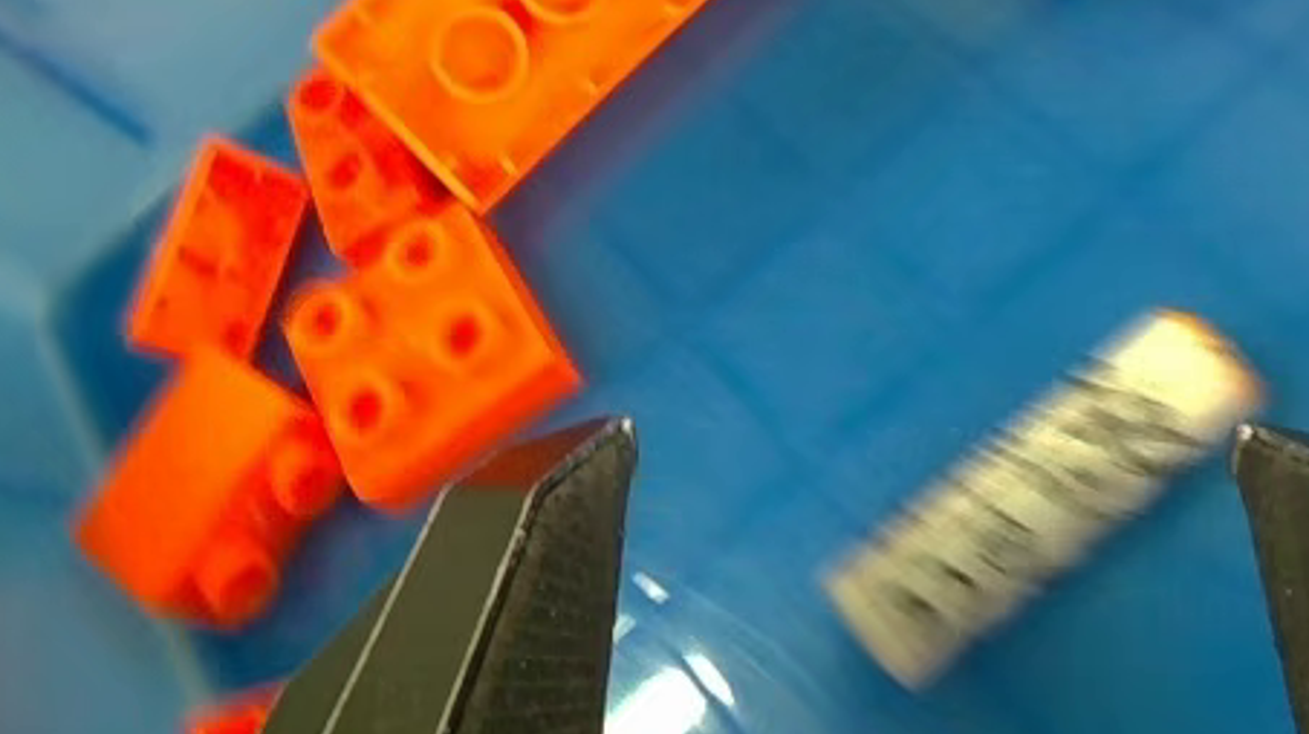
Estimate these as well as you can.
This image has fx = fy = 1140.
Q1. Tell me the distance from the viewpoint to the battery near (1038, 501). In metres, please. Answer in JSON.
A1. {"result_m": 0.125}

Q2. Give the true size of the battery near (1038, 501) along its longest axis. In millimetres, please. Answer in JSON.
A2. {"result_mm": 53}

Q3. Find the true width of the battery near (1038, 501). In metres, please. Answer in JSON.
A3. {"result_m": 0.016}

